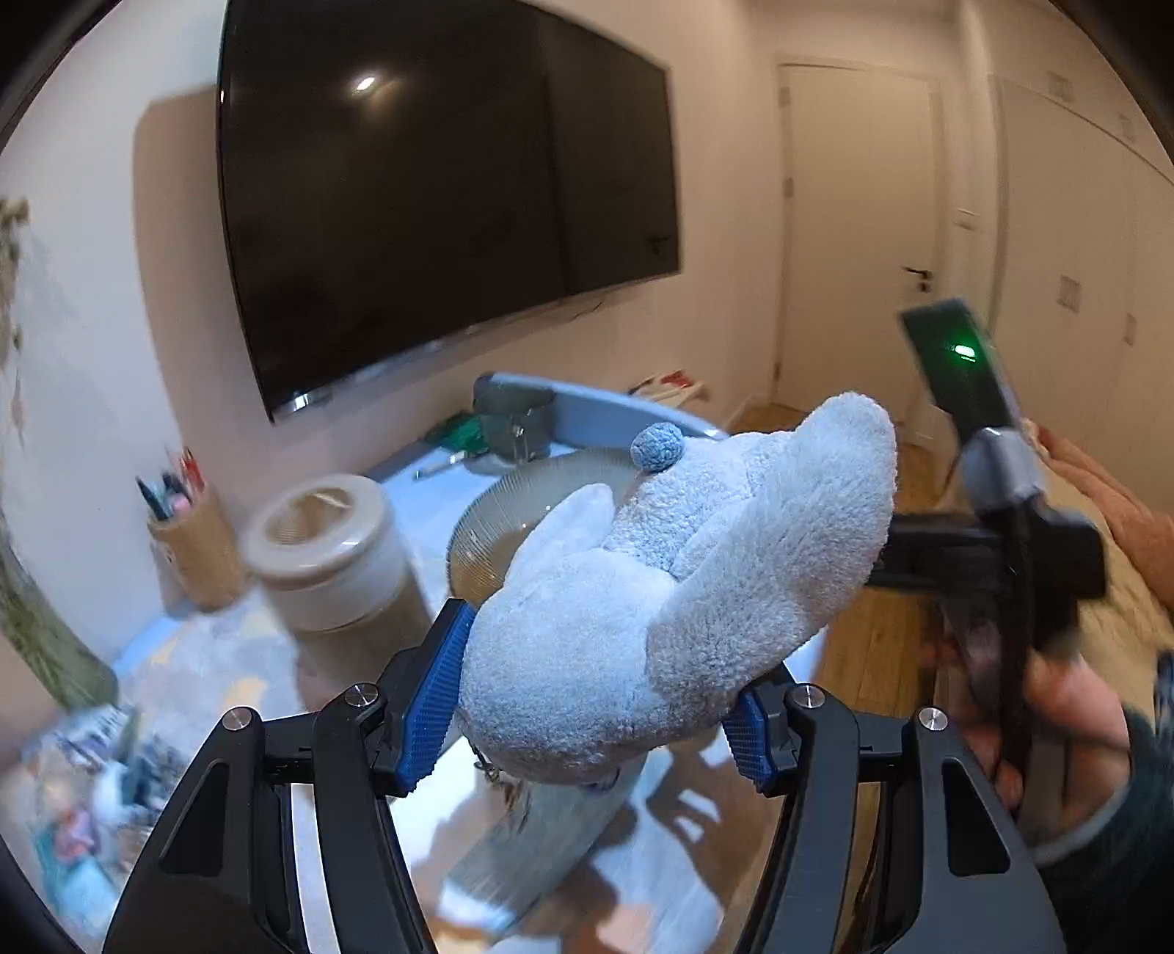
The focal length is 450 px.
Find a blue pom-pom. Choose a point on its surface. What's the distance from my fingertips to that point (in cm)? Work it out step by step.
Where the fingertips would meet: pixel (580, 607), depth ≈ 13.1 cm
Blue pom-pom: pixel (658, 447), depth ≈ 12.7 cm
Forward = object depth - fingertip depth = 12.7 - 13.1 = -0.4 cm
Right of the fingertips ≈ 2.2 cm
Down from the fingertips ≈ -4.7 cm
Distance = √(forward² + right² + down²) = √((-0.4)² + 2.2² + (-4.7)²) = 5.2 cm
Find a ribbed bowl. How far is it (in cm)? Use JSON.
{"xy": [506, 507], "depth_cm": 40.4}
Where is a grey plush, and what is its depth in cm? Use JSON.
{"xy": [661, 595], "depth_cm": 9.6}
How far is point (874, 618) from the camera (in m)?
1.17
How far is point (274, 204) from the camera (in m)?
0.28
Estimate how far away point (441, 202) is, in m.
0.44
